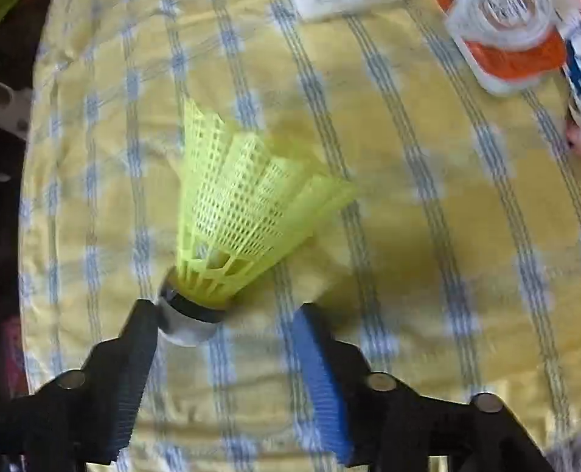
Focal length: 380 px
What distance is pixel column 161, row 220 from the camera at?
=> 6.1in
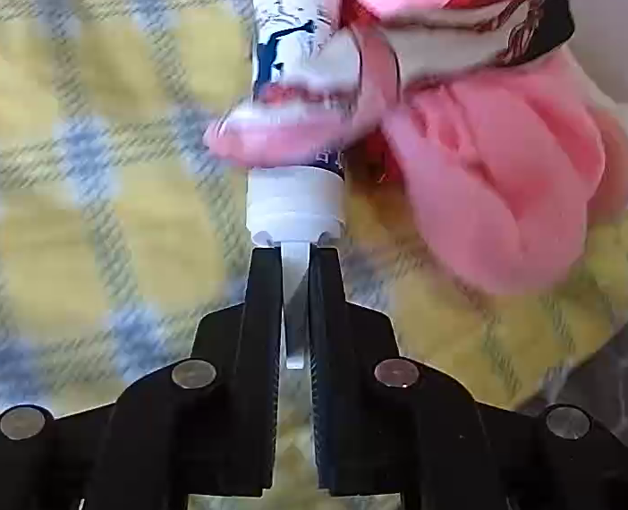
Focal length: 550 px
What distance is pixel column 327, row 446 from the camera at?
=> 3.0in
